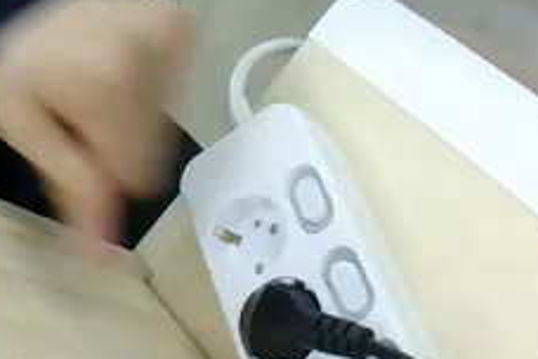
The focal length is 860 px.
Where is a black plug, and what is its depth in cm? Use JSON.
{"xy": [284, 324], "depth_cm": 32.8}
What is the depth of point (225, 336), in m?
0.406
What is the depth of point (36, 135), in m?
0.327
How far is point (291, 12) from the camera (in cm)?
174.5
